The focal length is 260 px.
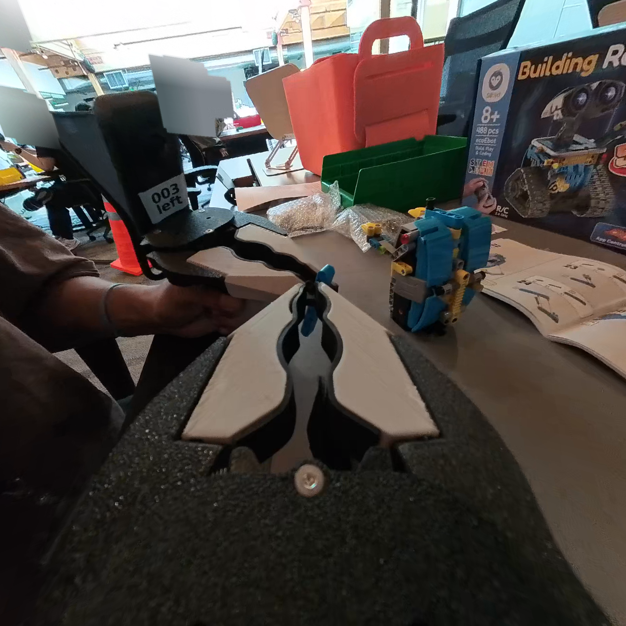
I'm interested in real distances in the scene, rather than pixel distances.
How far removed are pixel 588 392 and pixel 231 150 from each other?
3.17 meters

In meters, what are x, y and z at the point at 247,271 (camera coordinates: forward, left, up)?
(0.169, 0.042, 0.027)

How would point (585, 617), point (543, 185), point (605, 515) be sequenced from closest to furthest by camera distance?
point (585, 617) < point (605, 515) < point (543, 185)

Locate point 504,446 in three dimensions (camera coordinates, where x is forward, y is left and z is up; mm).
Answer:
(61, -44, -31)

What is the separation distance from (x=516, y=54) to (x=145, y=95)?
0.47 m

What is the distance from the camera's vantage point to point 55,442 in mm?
233

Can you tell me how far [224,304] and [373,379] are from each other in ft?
0.50

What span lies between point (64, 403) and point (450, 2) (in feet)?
22.32

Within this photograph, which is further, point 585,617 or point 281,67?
point 281,67

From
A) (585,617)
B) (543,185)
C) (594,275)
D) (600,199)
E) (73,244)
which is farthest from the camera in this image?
(73,244)

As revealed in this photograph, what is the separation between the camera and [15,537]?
183mm

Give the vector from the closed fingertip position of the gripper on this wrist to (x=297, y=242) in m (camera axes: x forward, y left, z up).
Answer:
(0.360, 0.029, 0.123)

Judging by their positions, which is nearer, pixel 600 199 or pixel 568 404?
pixel 568 404

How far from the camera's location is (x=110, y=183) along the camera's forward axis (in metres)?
0.97

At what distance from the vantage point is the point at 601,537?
0.472ft

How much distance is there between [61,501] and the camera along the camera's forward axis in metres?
0.22

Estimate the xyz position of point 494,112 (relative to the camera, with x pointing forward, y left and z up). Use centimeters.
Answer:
(40.6, -28.1, 31.0)

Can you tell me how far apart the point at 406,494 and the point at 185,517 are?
40 millimetres

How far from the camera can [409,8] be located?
4.19 metres

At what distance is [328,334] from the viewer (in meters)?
0.10

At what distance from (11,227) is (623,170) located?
704 mm

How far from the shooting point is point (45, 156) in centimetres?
235.4

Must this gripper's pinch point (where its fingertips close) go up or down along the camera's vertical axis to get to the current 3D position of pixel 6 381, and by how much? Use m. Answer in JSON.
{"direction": "down", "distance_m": 0.071}

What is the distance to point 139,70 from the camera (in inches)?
188.07

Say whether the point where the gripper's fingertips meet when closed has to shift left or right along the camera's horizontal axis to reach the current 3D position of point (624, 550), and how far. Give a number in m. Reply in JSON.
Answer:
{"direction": "right", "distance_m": 0.166}

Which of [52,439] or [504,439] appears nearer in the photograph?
[504,439]

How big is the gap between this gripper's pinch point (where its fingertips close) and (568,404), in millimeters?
221
